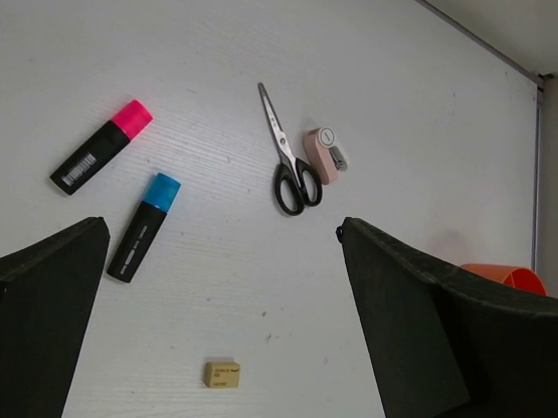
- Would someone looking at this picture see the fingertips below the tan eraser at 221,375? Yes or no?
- no
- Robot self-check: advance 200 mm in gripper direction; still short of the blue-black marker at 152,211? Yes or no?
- no
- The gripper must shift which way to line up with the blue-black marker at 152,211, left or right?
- left
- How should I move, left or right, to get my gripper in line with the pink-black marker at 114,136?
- left
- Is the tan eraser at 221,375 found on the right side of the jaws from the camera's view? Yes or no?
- no
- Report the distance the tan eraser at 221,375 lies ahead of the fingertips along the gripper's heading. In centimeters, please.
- approx. 1.4 cm
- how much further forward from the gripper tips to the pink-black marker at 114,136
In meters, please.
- approx. 0.173 m
